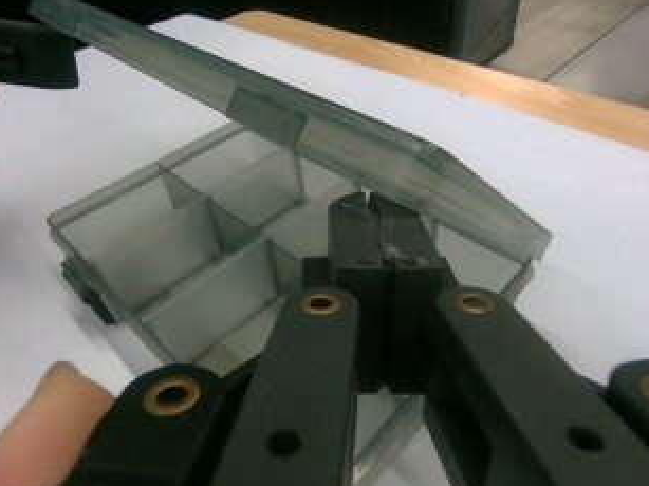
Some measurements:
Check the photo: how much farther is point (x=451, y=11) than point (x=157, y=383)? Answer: 1.343 meters
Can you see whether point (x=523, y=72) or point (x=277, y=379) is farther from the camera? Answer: point (x=523, y=72)
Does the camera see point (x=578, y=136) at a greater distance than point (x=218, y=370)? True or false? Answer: true
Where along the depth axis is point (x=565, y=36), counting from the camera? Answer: 2.119 meters
